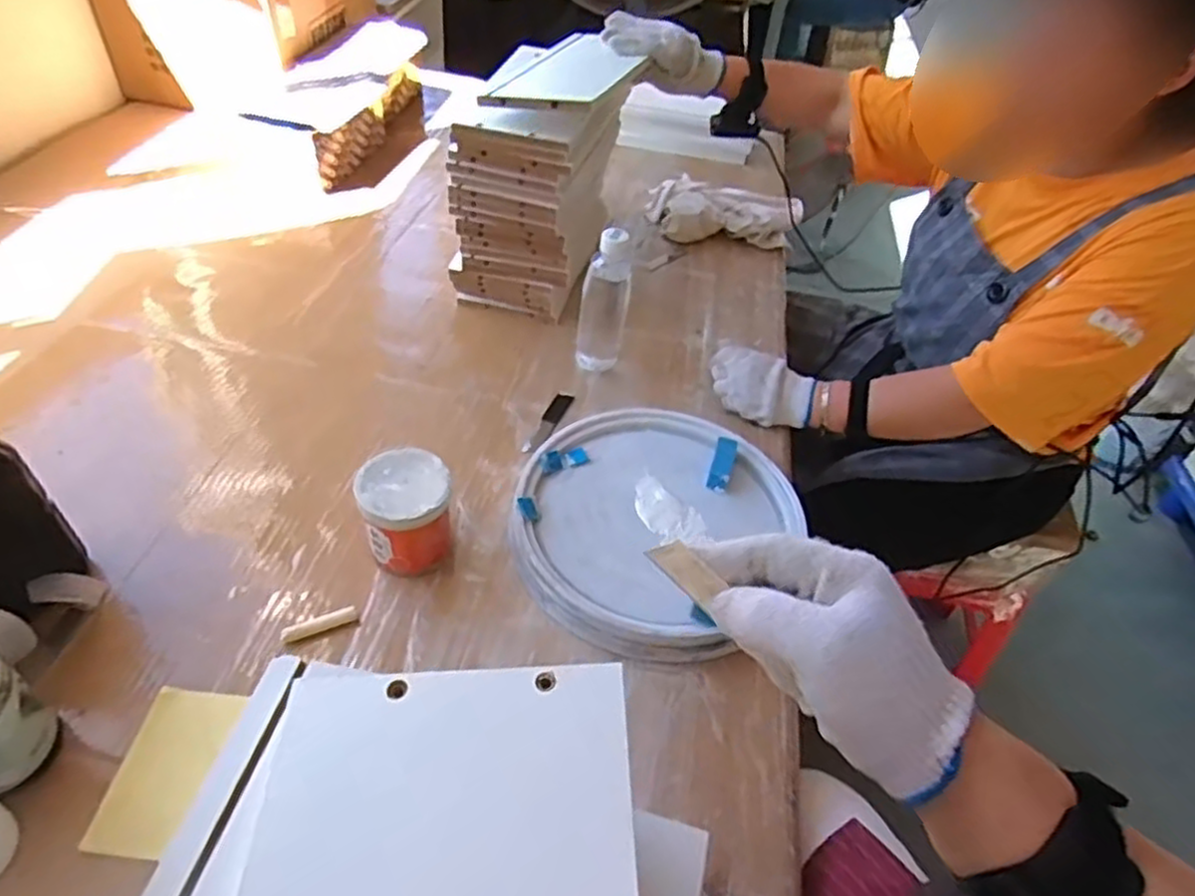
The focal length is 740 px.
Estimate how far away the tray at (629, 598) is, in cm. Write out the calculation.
Edges: (509, 534), (806, 534)
Real span parallel to the image plane ≈ 30.8 cm
Span in pixels = 806 - 509 = 297 px
Distance = focal length × real span / span in pixels = 740 × 30.8 / 297 = 76.7 cm
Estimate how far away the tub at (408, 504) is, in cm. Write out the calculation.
Edges: (402, 447), (402, 576)
Real span parallel to the image plane ≈ 12.2 cm
Span in pixels = 576 - 447 = 129 px
Distance = focal length × real span / span in pixels = 740 × 12.2 / 129 = 70.0 cm
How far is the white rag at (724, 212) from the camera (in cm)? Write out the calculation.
Edges: (650, 190), (801, 222)
Real span parallel to the image plane ≈ 26.0 cm
Span in pixels = √((801 - 650)² + (222 - 190)²) = 154 px
Distance = focal length × real span / span in pixels = 740 × 26.0 / 154 = 124.9 cm
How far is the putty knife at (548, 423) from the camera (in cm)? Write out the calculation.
Edges: (567, 394), (528, 453)
Real span parallel to the image plane ≈ 8.4 cm
Span in pixels = √((567 - 528)² + (453 - 394)²) = 71 px
Distance = focal length × real span / span in pixels = 740 × 8.4 / 71 = 87.5 cm
